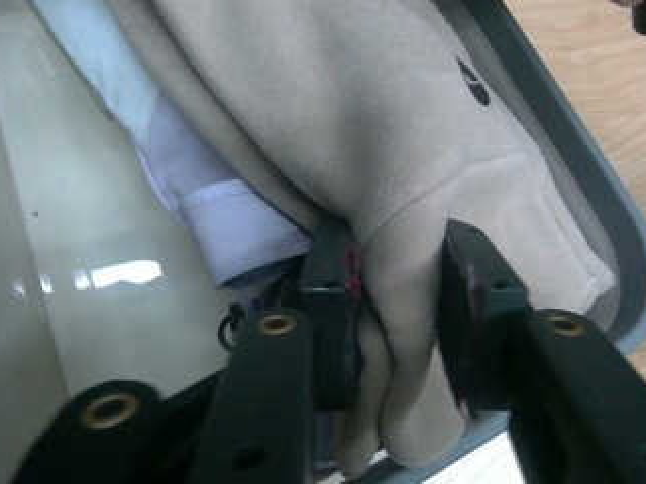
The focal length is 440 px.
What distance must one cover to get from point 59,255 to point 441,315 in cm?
15.2

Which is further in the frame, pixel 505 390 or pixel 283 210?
pixel 283 210

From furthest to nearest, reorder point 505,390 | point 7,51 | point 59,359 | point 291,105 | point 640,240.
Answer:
point 7,51
point 59,359
point 640,240
point 291,105
point 505,390

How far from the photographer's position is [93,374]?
0.16 meters

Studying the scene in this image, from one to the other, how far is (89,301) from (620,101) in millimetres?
354

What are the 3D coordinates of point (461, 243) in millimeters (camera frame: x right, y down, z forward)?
(27, 0, 84)

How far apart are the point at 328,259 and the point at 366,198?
1.7 centimetres

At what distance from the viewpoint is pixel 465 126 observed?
95 mm

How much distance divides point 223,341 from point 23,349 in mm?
63

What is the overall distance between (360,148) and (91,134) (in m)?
0.15

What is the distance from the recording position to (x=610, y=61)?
319 mm

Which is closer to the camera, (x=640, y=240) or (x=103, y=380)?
(x=640, y=240)

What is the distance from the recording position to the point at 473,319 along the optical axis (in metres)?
0.07

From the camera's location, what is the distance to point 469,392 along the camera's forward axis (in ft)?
0.25

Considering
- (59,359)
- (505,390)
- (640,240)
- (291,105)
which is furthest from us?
(59,359)

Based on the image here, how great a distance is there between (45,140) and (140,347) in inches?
3.88

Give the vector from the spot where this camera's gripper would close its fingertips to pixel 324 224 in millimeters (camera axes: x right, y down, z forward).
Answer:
(-17, -11, -16)

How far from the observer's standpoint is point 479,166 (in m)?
0.10

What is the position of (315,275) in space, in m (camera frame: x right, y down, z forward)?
(-0.001, 0.006, 0.077)

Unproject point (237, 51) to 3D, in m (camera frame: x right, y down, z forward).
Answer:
(-0.019, -0.042, 0.098)

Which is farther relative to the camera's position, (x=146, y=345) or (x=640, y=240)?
(x=146, y=345)

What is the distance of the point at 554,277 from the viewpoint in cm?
10.1

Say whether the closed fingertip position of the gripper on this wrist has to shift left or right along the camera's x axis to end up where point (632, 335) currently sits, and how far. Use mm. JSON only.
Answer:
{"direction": "right", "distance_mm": 70}

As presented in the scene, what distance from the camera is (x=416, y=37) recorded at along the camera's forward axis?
9.9cm

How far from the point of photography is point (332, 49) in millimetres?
97

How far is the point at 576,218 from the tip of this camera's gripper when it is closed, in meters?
0.08

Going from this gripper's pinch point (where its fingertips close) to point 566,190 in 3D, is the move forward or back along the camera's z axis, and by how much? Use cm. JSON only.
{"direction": "forward", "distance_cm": 3.8}
